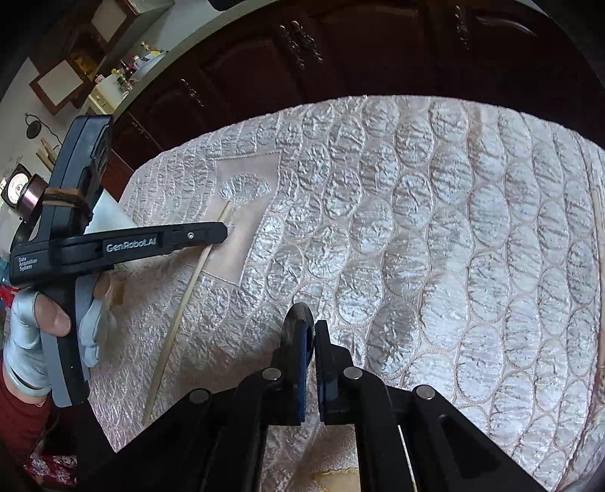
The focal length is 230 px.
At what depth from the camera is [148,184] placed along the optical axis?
1.071 feet

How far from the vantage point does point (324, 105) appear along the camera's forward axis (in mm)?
174

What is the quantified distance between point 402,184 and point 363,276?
0.07 m

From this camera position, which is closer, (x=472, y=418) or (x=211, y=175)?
(x=472, y=418)

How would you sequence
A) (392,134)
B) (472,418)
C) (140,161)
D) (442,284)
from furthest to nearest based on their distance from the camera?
(140,161) > (392,134) > (442,284) > (472,418)

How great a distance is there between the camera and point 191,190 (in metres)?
0.28

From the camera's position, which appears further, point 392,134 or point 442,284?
point 392,134

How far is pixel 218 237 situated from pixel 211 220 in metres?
0.06

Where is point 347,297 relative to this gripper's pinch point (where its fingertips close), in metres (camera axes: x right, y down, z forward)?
(0.026, -0.019, 0.016)

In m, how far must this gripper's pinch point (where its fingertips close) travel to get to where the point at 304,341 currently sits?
0.03

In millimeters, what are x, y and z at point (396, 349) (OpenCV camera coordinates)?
(51, 45, 119)

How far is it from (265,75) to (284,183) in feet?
1.94

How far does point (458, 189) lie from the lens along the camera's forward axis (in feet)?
0.42

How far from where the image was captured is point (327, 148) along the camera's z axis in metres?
0.18

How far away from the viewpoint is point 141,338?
0.670 feet

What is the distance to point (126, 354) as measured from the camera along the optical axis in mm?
204

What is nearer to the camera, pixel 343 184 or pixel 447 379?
pixel 447 379

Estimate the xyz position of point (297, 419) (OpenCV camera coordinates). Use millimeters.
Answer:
(-3, 50, 67)

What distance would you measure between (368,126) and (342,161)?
3.8 cm

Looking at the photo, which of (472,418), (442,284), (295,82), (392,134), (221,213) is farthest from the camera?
(295,82)

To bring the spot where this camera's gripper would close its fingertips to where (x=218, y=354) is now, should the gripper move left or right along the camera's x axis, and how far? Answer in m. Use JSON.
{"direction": "left", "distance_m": 0.067}

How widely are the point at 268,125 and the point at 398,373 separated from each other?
238 millimetres

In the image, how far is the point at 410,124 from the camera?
0.14 metres

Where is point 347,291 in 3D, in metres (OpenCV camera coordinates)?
(0.027, 0.014, 0.147)

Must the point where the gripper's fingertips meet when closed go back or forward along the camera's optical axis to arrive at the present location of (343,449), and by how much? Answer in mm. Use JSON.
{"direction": "back", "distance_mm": 30}

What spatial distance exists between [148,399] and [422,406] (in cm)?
23.2

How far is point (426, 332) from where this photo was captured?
4.57 inches
